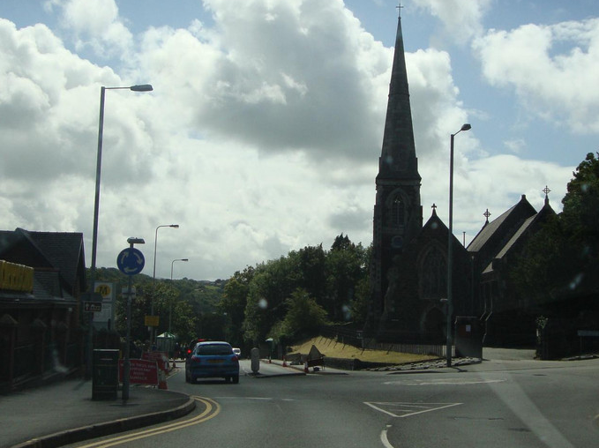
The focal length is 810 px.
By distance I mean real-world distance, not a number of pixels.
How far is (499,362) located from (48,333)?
840 inches

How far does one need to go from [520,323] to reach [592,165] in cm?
1236

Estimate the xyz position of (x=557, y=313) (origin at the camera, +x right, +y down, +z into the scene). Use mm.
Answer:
(14851, 5157, 46494)

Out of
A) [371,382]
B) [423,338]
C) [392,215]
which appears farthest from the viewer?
[392,215]

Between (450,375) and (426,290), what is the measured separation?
1538 inches

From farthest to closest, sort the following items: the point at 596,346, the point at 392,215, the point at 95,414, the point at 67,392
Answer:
1. the point at 392,215
2. the point at 596,346
3. the point at 67,392
4. the point at 95,414

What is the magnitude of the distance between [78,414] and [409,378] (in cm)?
1718

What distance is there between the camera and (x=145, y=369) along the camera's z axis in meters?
24.4

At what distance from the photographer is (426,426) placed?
14894mm

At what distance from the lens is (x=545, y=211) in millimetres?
63595

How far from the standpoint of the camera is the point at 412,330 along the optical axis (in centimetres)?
6898

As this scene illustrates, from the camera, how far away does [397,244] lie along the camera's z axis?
75700 mm

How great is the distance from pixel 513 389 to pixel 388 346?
3451cm

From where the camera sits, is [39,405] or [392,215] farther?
[392,215]

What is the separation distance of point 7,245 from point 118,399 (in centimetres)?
2358

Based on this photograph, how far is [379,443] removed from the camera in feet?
40.8

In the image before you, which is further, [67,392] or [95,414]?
[67,392]

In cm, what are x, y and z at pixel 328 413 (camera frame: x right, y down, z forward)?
(62, 401, 1729)

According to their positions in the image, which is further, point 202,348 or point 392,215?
point 392,215

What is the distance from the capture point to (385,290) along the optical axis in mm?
75047

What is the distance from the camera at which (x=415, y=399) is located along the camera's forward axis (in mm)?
20717

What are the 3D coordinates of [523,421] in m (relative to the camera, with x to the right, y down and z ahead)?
(4.35, 3.84, 15.74)

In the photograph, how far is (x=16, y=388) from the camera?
76.9 feet
